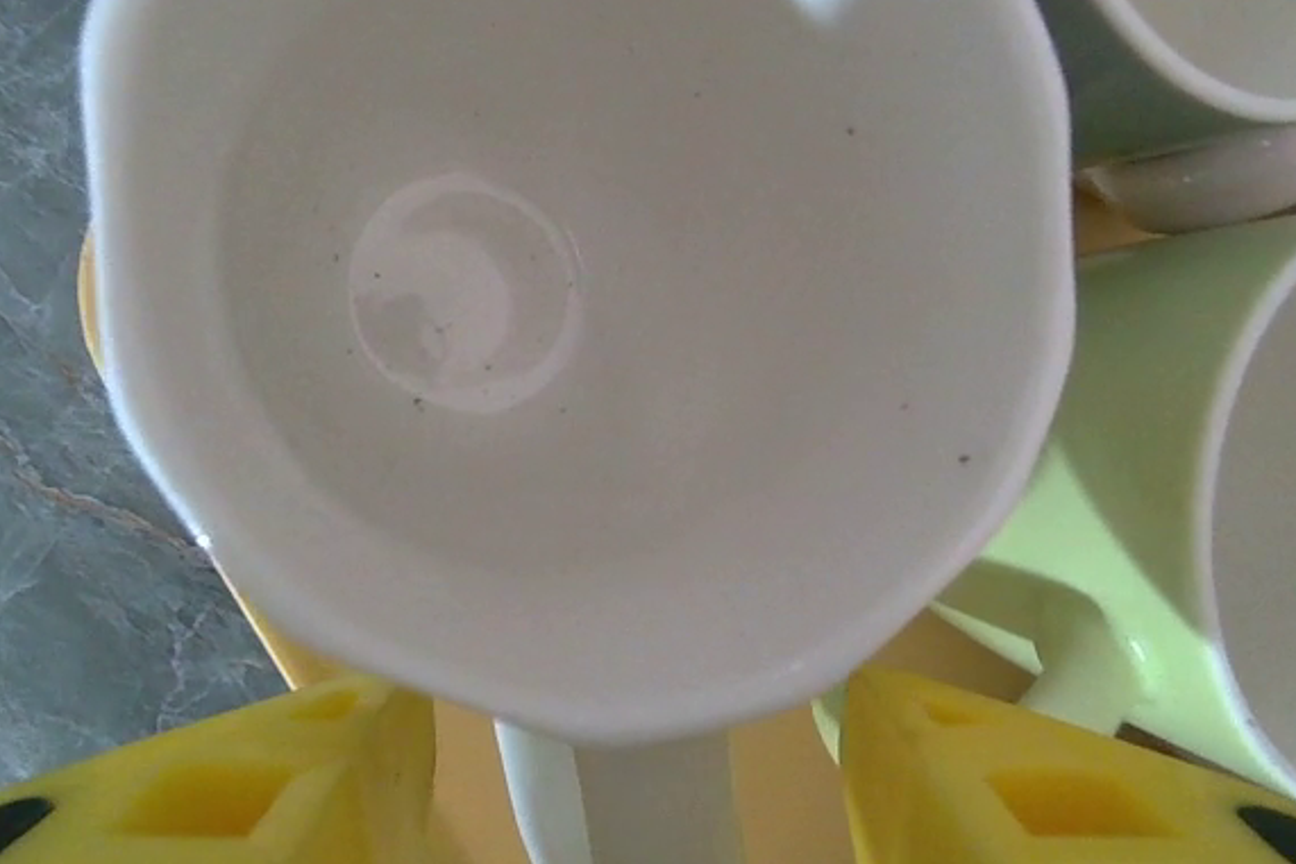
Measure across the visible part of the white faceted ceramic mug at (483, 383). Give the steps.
True size ≈ 7.5 cm
Edge pixels: (107, 383), (1063, 383)
Size in pixels = 1063 - 107 = 956 px
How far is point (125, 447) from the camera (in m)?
0.158
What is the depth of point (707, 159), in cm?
11.0
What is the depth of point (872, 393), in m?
0.092
